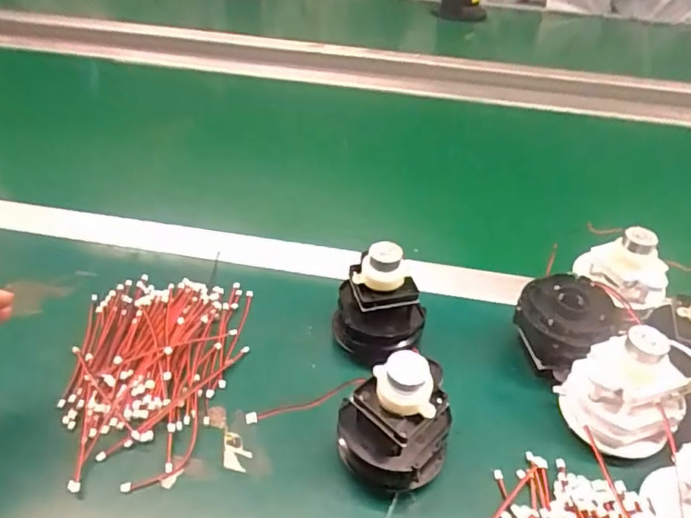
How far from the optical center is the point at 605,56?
114.3 centimetres

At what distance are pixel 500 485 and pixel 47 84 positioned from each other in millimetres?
1050

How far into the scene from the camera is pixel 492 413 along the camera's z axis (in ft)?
1.25

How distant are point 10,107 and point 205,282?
88.0 cm

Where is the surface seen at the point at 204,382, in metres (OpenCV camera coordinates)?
(-0.100, 0.088, 0.389)

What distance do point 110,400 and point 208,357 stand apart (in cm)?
7.2

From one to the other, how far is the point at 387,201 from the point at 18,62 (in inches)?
28.98

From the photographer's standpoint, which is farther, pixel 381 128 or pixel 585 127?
pixel 381 128

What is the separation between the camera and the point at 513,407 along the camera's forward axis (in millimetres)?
387

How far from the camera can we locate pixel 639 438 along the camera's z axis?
339mm

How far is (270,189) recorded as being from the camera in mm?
1025

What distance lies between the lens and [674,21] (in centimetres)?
106.7

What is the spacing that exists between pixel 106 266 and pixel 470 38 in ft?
2.81

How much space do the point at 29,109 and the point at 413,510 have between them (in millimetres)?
1085

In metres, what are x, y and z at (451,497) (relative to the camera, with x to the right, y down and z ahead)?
(0.067, 0.151, 0.337)

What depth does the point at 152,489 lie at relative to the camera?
335 mm

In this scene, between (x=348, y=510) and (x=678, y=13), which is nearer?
(x=348, y=510)

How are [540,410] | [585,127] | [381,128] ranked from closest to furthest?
[540,410]
[585,127]
[381,128]

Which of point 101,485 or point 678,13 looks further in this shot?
point 678,13

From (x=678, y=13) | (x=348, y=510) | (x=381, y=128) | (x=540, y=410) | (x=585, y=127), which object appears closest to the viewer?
(x=348, y=510)

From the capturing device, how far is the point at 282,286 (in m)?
0.46

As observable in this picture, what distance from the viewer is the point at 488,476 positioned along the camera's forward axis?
34.6 centimetres

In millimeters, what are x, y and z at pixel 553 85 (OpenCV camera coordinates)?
(326, -272, 832)
